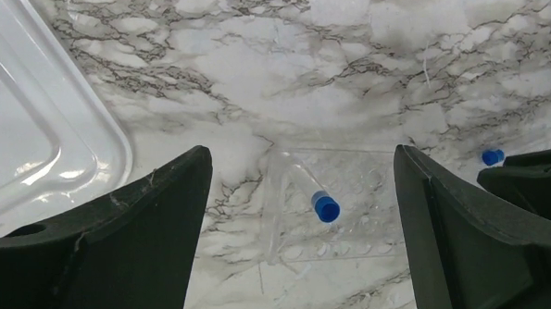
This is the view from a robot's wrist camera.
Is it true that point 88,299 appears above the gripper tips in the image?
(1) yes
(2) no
2
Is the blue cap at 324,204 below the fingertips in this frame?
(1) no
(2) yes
2
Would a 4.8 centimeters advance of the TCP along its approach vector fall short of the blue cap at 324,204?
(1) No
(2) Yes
1
